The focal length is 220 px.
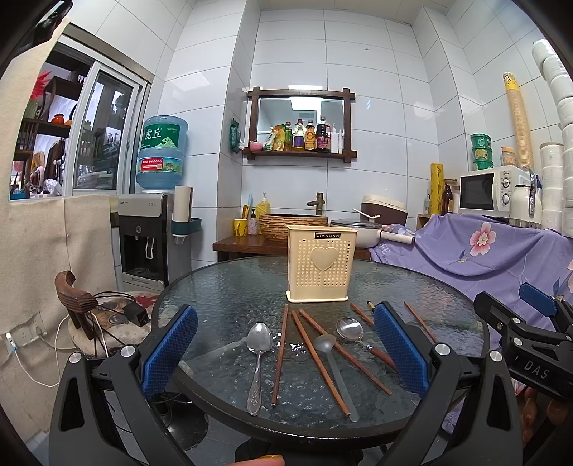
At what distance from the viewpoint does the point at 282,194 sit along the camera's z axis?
1486 mm

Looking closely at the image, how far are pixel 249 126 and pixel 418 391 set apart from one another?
64.95 inches

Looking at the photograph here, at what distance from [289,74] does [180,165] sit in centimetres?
110.5

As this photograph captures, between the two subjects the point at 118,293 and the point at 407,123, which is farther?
the point at 407,123

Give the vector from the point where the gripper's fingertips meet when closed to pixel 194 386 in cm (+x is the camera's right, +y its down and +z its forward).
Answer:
(-10.2, 13.0, 6.2)

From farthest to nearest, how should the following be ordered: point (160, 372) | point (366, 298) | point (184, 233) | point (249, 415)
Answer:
point (184, 233) → point (366, 298) → point (249, 415) → point (160, 372)

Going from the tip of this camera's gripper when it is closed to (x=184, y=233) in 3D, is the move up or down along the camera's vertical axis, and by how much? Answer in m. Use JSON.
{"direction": "up", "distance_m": 0.072}

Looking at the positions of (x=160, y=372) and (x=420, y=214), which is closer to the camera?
(x=160, y=372)

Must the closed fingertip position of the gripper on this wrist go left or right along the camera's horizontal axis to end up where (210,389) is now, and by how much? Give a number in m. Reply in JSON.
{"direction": "left", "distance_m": 0.086}

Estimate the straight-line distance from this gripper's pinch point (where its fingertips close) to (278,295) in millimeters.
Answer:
370

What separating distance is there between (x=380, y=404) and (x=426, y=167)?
1669mm

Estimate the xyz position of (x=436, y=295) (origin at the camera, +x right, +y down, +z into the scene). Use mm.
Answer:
(398, 143, 469)

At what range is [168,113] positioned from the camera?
107.9 cm

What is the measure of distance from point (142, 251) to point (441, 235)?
62.52 inches

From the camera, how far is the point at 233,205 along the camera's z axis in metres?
1.381

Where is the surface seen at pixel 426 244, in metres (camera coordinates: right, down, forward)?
(0.695, 0.018, 0.932)

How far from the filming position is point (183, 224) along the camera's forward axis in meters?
0.940

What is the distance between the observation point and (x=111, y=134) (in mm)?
809

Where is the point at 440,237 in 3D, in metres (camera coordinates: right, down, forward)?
(0.848, -0.020, 0.992)

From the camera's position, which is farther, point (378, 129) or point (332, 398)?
point (378, 129)

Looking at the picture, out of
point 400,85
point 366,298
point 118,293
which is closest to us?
point 366,298

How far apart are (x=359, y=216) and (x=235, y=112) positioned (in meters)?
1.084

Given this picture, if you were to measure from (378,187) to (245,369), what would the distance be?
1461 millimetres

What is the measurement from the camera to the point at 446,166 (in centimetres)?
121.4

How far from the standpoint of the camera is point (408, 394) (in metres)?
0.180

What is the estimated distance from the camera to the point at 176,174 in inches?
39.28

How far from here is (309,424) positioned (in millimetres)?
157
